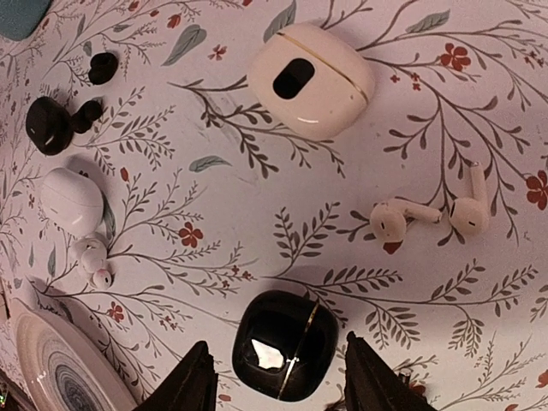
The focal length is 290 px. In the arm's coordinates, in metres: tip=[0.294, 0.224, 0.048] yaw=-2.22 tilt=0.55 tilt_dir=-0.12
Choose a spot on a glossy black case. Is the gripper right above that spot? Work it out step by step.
Glossy black case: at (291, 330)
Spot straight below the gripper: (292, 333)
Error right in the picture: about -0.001 m
Error up in the picture: about 0.001 m
Picture right, in the arm's axes = (cos(yaw), sin(yaw)) = (cos(-2.22), sin(-2.22)) = (-0.605, -0.797)
Picture up, in the arm's axes = (-sin(yaw), cos(yaw)) = (0.797, -0.605)
Move = error right * picture right + error up * picture up = -0.001 * (-0.605, -0.797) + 0.001 * (0.797, -0.605) = (0.001, 0.000) m
Goal = tip + move = (0.294, 0.224) + (0.001, 0.000) = (0.295, 0.224) m
Distance to move = sqrt(0.001^2 + 0.000^2) = 0.001 m
Lined up (within 0.02 m)? 0.001 < 0.02, so yes
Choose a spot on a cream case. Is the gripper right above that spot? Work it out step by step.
Cream case: at (310, 79)
Spot straight below the gripper: (292, 333)
Error right in the picture: about 0.010 m
Error up in the picture: about 0.101 m
Picture right, in the arm's axes = (cos(yaw), sin(yaw)) = (cos(-2.22), sin(-2.22)) = (-0.605, -0.797)
Picture up, in the arm's axes = (-sin(yaw), cos(yaw)) = (0.797, -0.605)
Move = error right * picture right + error up * picture up = 0.010 * (-0.605, -0.797) + 0.101 * (0.797, -0.605) = (0.074, -0.069) m
Goal = tip + move = (0.294, 0.224) + (0.074, -0.069) = (0.368, 0.155) m
Distance to move = sqrt(0.074^2 + (-0.069)^2) = 0.101 m
Lined up (within 0.02 m)? 0.101 >= 0.02, so no
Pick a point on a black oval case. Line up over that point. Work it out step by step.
Black oval case: at (47, 124)
Spot straight below the gripper: (292, 333)
Error right in the picture: about -0.183 m
Error up in the picture: about 0.119 m
Picture right, in the arm's axes = (cos(yaw), sin(yaw)) = (cos(-2.22), sin(-2.22)) = (-0.605, -0.797)
Picture up, in the arm's axes = (-sin(yaw), cos(yaw)) = (0.797, -0.605)
Move = error right * picture right + error up * picture up = -0.183 * (-0.605, -0.797) + 0.119 * (0.797, -0.605) = (0.206, 0.074) m
Goal = tip + move = (0.294, 0.224) + (0.206, 0.074) = (0.500, 0.298) m
Distance to move = sqrt(0.206^2 + 0.074^2) = 0.219 m
Lined up before moving (within 0.02 m)? 0.219 >= 0.02, so no
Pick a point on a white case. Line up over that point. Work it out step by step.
White case: at (71, 199)
Spot straight below the gripper: (292, 333)
Error right in the picture: about -0.140 m
Error up in the picture: about 0.061 m
Picture right, in the arm's axes = (cos(yaw), sin(yaw)) = (cos(-2.22), sin(-2.22)) = (-0.605, -0.797)
Picture up, in the arm's axes = (-sin(yaw), cos(yaw)) = (0.797, -0.605)
Move = error right * picture right + error up * picture up = -0.140 * (-0.605, -0.797) + 0.061 * (0.797, -0.605) = (0.133, 0.075) m
Goal = tip + move = (0.294, 0.224) + (0.133, 0.075) = (0.427, 0.299) m
Distance to move = sqrt(0.133^2 + 0.075^2) = 0.153 m
Lined up before moving (within 0.02 m)? 0.153 >= 0.02, so no
